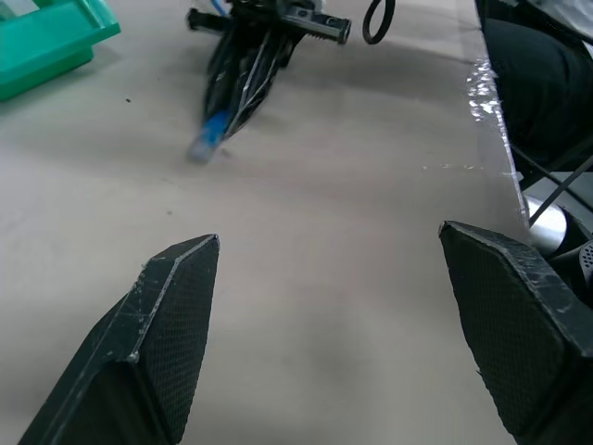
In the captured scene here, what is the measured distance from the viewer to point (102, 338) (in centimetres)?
6.1

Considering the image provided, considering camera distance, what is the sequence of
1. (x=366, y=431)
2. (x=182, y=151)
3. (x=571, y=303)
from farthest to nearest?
(x=182, y=151) → (x=366, y=431) → (x=571, y=303)

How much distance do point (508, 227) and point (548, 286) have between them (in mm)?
128

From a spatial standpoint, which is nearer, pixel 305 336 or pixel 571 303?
pixel 571 303

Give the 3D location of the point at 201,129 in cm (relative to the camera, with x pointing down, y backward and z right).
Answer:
(-5.0, -19.4, -5.1)

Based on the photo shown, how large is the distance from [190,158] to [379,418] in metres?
0.141

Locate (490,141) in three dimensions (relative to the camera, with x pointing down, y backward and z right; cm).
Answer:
(-4.9, -21.6, 11.6)

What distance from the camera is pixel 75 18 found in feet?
0.685

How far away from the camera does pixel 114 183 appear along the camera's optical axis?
0.172 m

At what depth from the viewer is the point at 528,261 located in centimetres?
7.1

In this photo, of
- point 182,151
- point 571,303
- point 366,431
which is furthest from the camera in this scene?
point 182,151

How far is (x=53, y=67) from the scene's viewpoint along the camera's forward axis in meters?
0.209

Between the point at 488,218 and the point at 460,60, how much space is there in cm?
14.5

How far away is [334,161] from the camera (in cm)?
19.0

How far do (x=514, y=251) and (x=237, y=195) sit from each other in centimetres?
12.3

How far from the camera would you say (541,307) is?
61 millimetres

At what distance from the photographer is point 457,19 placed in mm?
299

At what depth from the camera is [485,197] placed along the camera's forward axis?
190 mm

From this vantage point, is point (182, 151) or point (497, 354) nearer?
point (497, 354)

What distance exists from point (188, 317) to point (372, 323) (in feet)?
0.257

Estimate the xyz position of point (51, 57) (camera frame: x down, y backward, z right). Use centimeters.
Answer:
(-9.4, -20.3, -13.8)

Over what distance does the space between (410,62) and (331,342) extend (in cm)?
20.9

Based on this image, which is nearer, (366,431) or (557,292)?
(557,292)
